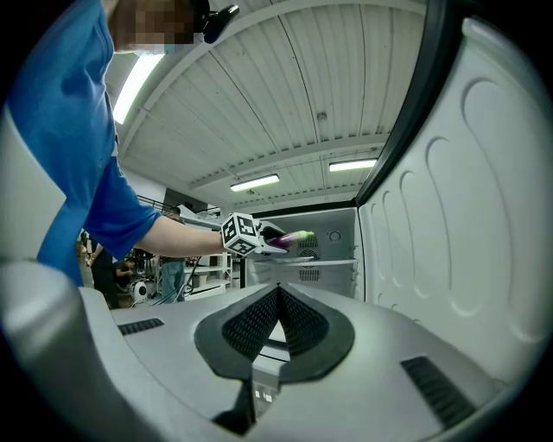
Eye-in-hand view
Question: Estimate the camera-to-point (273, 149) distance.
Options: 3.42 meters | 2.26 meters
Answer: 2.26 meters

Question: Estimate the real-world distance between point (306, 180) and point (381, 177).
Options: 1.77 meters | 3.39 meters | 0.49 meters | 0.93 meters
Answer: 3.39 meters

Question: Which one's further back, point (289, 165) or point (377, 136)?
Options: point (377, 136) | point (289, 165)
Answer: point (289, 165)

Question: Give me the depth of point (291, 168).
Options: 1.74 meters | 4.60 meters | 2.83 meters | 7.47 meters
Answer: 2.83 meters

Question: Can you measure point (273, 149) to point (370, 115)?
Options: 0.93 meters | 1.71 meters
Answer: 1.71 meters

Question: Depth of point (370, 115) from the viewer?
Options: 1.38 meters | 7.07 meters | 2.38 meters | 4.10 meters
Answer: 1.38 meters

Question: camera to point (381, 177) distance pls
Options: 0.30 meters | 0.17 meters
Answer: 0.17 meters

